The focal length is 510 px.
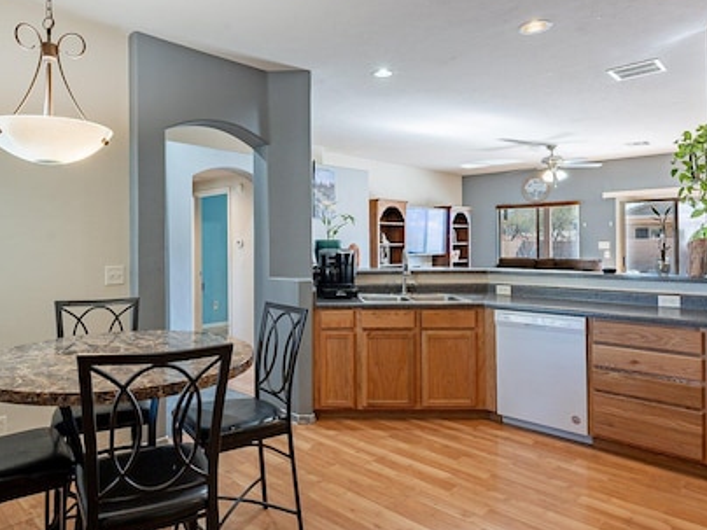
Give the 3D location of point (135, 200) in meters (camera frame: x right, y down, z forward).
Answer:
(-1.34, -0.40, 2.99)

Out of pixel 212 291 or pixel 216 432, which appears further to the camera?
pixel 212 291

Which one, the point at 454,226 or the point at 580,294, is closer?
the point at 580,294

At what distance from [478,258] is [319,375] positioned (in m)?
6.81

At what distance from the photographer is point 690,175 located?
340cm

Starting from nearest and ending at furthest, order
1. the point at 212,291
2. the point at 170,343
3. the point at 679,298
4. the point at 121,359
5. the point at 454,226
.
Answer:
the point at 121,359 → the point at 170,343 → the point at 679,298 → the point at 212,291 → the point at 454,226

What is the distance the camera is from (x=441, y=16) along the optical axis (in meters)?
3.00

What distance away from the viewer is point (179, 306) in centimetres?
499

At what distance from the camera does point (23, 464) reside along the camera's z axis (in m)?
1.64

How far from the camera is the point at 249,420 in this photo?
7.17 feet

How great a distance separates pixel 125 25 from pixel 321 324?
2.38 m

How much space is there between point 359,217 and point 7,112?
5.66 m

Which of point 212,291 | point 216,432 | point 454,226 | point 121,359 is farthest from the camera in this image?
point 454,226

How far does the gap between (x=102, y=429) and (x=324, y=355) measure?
1.92 meters

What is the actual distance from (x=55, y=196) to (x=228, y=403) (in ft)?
5.04

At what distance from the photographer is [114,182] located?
2.95 metres

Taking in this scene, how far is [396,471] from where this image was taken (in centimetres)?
302

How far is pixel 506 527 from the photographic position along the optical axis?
2491 millimetres

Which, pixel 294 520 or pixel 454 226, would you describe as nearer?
pixel 294 520

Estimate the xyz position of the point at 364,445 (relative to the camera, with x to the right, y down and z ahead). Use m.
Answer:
(0.05, 1.15, 3.40)

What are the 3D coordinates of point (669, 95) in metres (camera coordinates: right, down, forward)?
(2.78, -1.53, 4.87)

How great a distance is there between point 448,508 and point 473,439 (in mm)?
979

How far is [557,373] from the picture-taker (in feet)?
11.7
